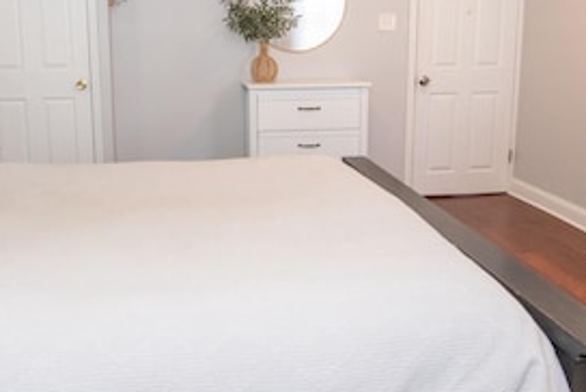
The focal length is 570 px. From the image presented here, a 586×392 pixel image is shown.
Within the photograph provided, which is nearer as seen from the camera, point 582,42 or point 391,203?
point 391,203

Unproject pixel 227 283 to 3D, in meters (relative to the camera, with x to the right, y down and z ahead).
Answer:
(-0.16, 0.19, 1.33)

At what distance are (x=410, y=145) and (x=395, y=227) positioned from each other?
2.91 m

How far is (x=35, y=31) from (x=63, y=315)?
2.98 meters

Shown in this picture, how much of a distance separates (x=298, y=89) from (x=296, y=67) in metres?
0.48

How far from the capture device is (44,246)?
1473 millimetres

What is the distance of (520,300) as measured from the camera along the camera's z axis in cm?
150

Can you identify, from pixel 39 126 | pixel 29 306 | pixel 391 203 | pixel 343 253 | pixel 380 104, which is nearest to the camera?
pixel 29 306

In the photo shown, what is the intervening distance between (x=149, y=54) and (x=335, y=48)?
1372 mm

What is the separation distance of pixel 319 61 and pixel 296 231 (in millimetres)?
2817

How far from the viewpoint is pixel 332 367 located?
1.25 m

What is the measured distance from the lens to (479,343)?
132 cm

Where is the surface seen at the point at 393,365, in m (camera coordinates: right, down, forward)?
(0.20, 0.34, 1.28)

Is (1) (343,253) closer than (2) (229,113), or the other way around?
(1) (343,253)

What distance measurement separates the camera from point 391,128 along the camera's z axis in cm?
445

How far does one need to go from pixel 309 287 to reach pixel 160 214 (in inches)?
25.0

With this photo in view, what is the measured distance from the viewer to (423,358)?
1.29m

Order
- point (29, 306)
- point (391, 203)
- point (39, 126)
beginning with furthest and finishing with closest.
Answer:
point (39, 126), point (391, 203), point (29, 306)

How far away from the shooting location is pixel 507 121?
456 centimetres

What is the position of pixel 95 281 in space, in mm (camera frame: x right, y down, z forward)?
(-457, 189, 1310)

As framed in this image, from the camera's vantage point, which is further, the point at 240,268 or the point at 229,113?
the point at 229,113

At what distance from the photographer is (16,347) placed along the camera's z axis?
1141 mm

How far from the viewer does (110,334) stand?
118 centimetres
